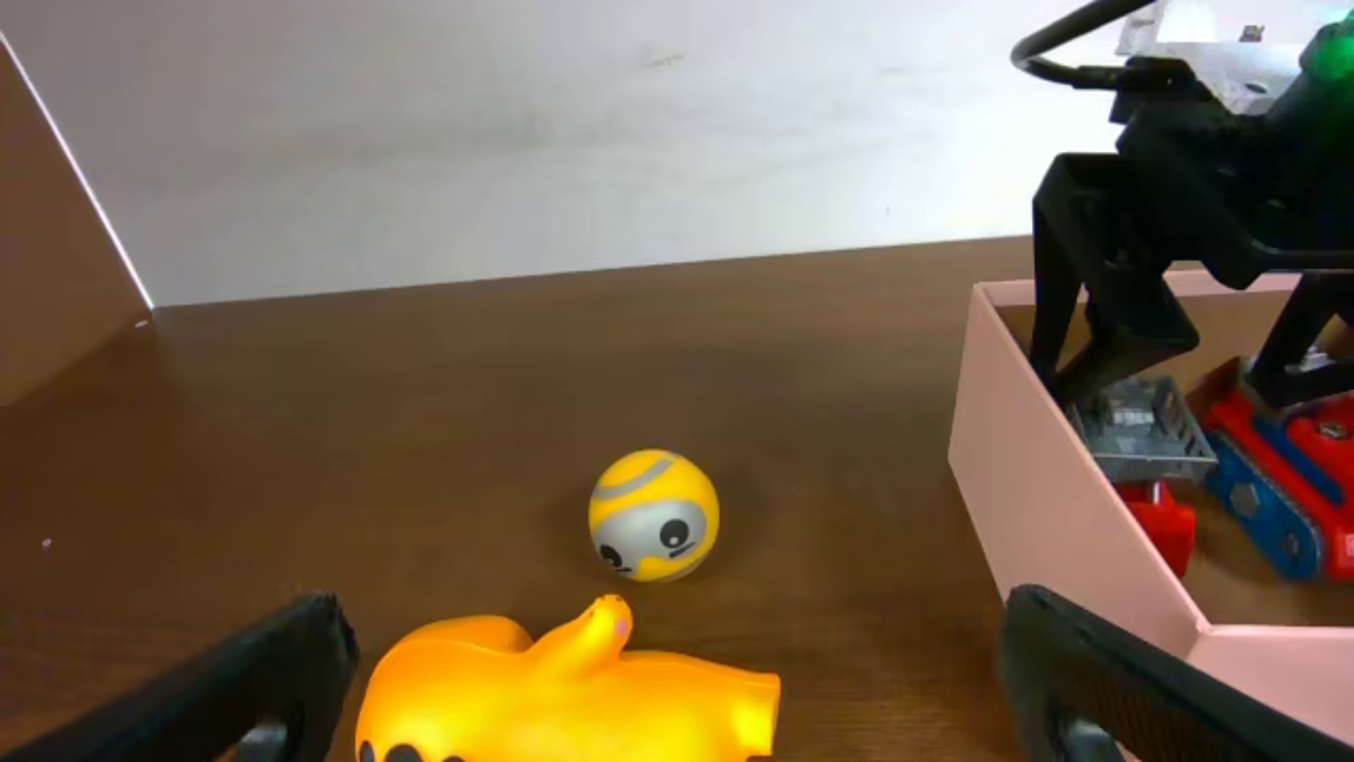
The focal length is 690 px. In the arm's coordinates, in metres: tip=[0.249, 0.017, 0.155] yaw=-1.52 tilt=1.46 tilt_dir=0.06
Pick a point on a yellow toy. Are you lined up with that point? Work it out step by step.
Yellow toy: at (481, 697)
Spot straight below the gripper: below the image
Offset right in the image ≈ -0.073 m
Offset up in the image ≈ 0.066 m
Image right, in the arm's axes = (cos(yaw), sin(yaw)) = (cos(-1.52), sin(-1.52)) = (0.051, -0.999)
Image up, in the arm's axes = (-sin(yaw), cos(yaw)) = (0.999, 0.051)
Move = offset right × image right + offset up × image up = -0.073 × (0.051, -0.999) + 0.066 × (0.999, 0.051) = (0.062, 0.076) m
Target = tip + move = (0.249, 0.017) + (0.062, 0.076) = (0.311, 0.093) m
Length of the move = √(0.062² + 0.076²) = 0.098 m
Lined up (within 0.02 m)? 0.098 ≥ 0.02, so no
